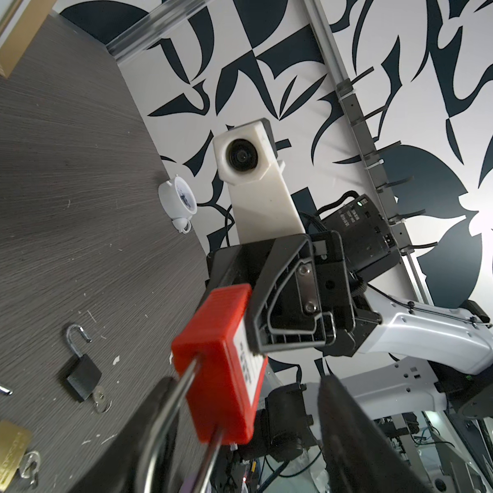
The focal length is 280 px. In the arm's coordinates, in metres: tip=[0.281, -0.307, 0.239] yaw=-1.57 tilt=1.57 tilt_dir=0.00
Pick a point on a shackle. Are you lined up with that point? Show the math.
Shackle: at (186, 384)
Where the gripper would land if it went straight down: (242, 395)
Gap right in the image ≈ -0.022 m
Gap up in the image ≈ -0.008 m (measured in the arm's xy plane; from this camera angle, the point appears above the landing spot)
Image right, in the arm's axes = (cos(yaw), sin(yaw)) = (cos(-1.57), sin(-1.57)) = (0.001, -1.000)
Image up, in the arm's axes = (-sin(yaw), cos(yaw)) = (1.000, 0.001)
Move = gap right × image right + gap up × image up = -0.022 × (0.001, -1.000) + (-0.008) × (1.000, 0.001) = (-0.008, 0.022) m
Goal = tip + move = (0.281, -0.307) + (-0.008, 0.022) = (0.273, -0.285) m
Distance to move = √((-0.008)² + 0.022²) = 0.023 m
Lined up (within 0.02 m)? 0.023 ≥ 0.02, so no
